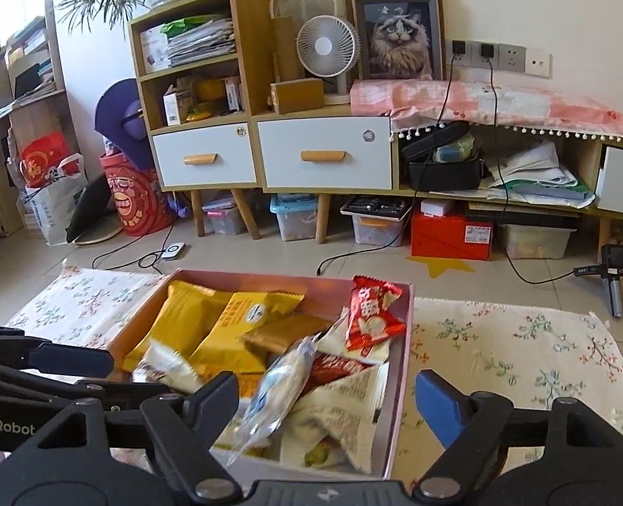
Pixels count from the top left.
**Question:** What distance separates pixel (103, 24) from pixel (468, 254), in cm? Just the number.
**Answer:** 165.0

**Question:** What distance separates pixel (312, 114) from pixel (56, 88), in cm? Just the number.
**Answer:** 145.3

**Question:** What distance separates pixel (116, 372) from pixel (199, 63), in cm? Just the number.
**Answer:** 92.4

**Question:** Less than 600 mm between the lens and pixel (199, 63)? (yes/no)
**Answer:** No

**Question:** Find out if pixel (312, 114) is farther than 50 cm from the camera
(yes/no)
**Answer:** Yes

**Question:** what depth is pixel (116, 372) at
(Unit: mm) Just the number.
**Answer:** 297

